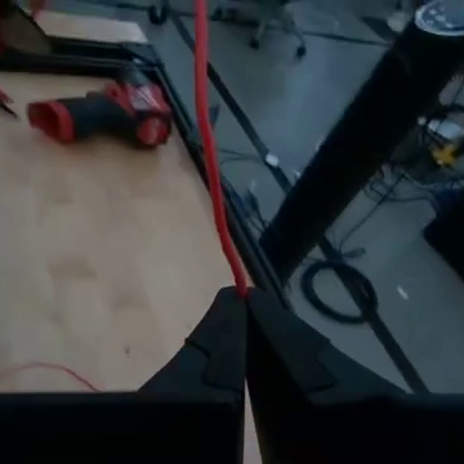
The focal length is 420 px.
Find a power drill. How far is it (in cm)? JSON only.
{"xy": [124, 111], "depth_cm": 52.4}
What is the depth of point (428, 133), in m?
2.213
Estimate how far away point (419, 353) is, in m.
1.548
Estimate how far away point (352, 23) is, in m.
3.748
